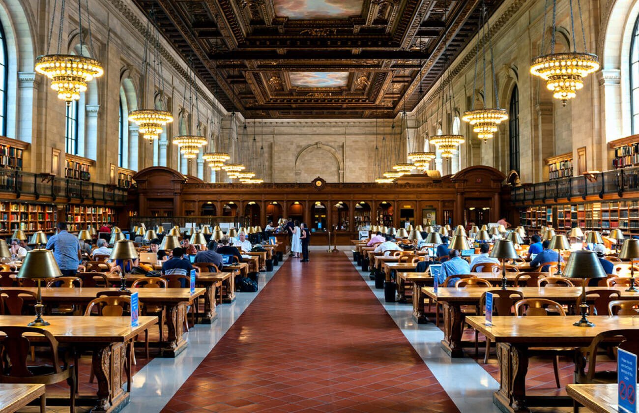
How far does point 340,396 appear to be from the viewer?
5043 millimetres

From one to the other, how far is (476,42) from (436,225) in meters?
8.49

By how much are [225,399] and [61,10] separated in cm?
1611

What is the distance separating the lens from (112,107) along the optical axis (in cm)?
2217

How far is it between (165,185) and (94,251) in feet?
55.1

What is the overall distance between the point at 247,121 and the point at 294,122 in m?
3.81

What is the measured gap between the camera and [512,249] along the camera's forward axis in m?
6.26

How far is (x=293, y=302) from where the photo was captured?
35.2ft

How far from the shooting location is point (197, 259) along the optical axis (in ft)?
33.2

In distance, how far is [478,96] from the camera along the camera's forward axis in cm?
2830

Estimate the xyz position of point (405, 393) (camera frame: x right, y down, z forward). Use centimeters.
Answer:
(78, 169, 516)

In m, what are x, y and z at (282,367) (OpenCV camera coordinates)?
(-0.39, 1.70, 6.06)

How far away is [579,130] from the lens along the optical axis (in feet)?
59.2

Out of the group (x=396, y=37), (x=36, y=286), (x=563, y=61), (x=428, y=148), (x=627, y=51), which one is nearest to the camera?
(x=36, y=286)

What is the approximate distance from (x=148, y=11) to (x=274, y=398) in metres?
20.6

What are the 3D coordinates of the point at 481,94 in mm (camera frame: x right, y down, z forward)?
(7947, -5487, 28094)

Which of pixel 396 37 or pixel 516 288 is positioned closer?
pixel 516 288

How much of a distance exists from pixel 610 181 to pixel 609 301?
1118 cm

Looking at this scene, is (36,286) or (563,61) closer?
(36,286)

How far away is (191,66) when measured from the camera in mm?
26891

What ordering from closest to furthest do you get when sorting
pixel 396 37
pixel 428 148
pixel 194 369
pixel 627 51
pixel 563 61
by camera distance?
pixel 194 369
pixel 563 61
pixel 627 51
pixel 396 37
pixel 428 148

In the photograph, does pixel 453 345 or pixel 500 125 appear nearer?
pixel 453 345

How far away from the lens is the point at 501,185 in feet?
86.9
